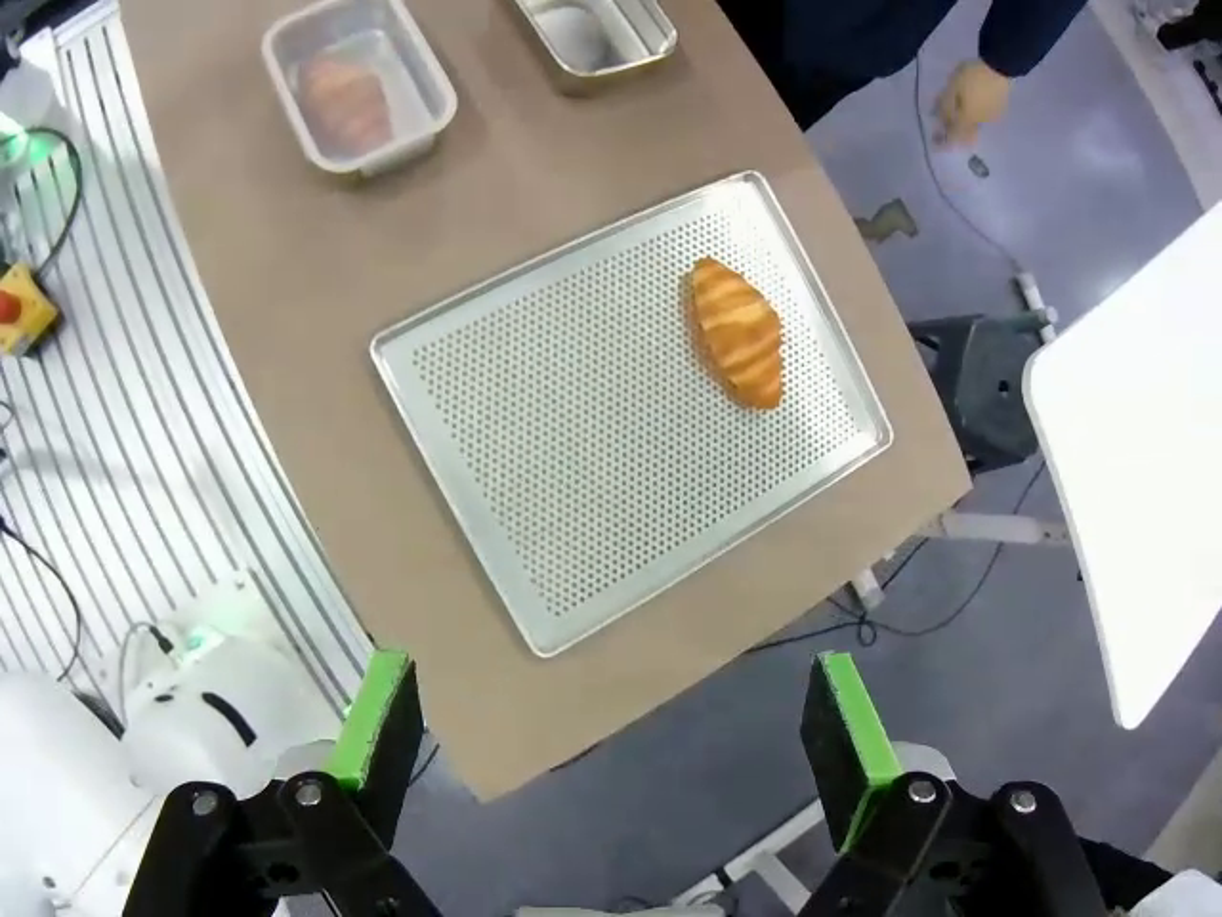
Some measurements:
Operator: How is the bread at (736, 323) positioned relative to the camera? Give its x, y, z in mm, where the axes are x right, y forward, z up.
Robot: (105, 582, 126)
